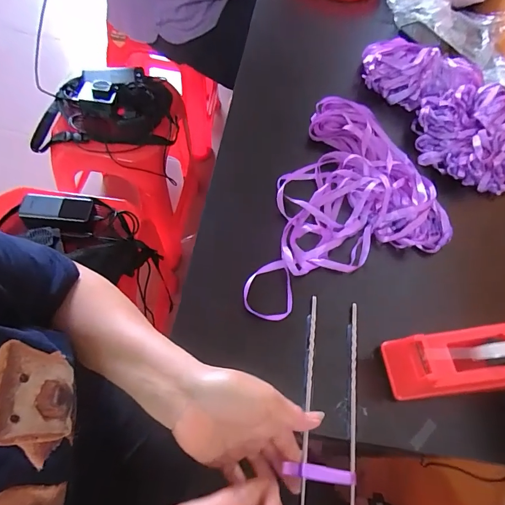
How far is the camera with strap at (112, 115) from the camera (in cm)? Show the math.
Edge pixels: (32, 135), (177, 127)
Actual size ≈ 36.2 cm
Apparent size = sqrt((177 - 32)^2 + (135 - 127)^2) = 145 px
Focal length ≈ 370 px
Depth = focal length * actual size / apparent size = 370 * 36.2 / 145 = 92.4 cm
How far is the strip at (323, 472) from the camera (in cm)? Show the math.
Edge pixels: (282, 466), (355, 480)
Actual size ≈ 7.0 cm
Apparent size = sqrt((355 - 282)^2 + (480 - 466)^2) = 74 px
Depth = focal length * actual size / apparent size = 370 * 7.0 / 74 = 35.0 cm
